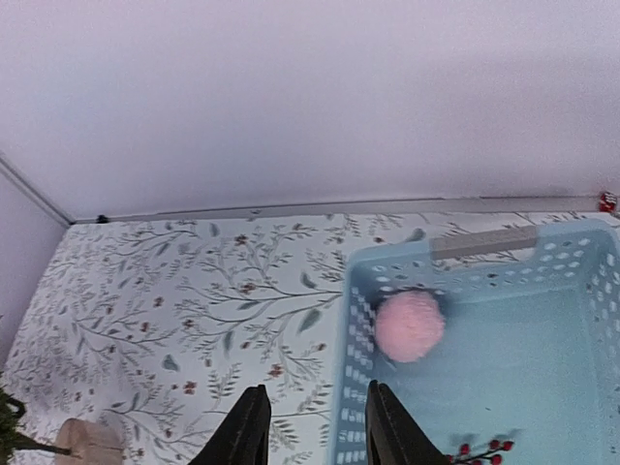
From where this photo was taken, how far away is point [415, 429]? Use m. 0.065 metres
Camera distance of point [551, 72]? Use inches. 7.8 inches
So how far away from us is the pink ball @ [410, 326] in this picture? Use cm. 23.1 centimetres
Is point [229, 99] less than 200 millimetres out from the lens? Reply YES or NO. NO
